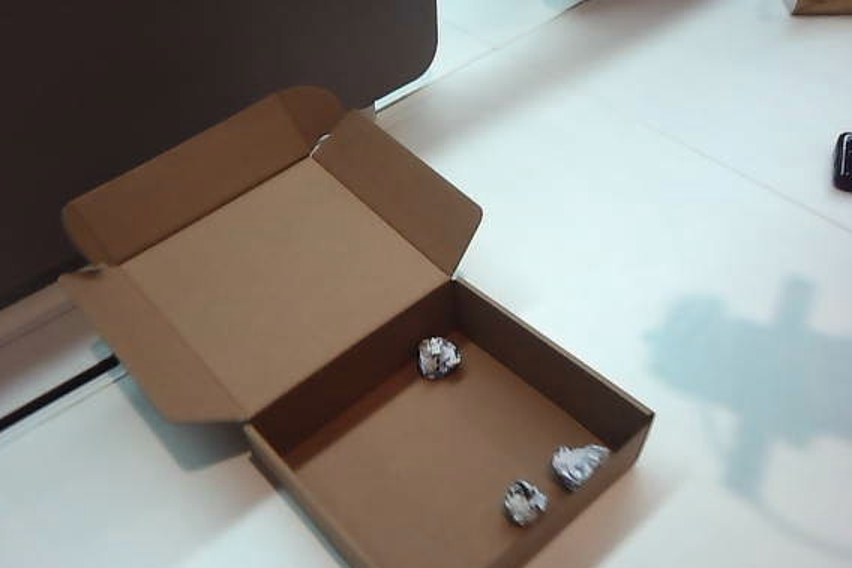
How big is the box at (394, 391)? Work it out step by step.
Actual size ≈ 41.6 cm
Opposite edges: (172, 149), (538, 548)
Size in pixels = sqrt((538 - 172)^2 + (548 - 149)^2) = 541 px
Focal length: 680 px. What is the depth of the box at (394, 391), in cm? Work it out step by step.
Distance = focal length * actual size / size in pixels = 680 * 41.6 / 541 = 52.3 cm
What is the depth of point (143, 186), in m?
0.547
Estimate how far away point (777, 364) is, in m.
0.528
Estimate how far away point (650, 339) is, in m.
0.554
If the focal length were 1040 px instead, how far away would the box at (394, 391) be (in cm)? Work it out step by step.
Distance = focal length * actual size / size in pixels = 1040 * 41.6 / 541 = 80.0 cm
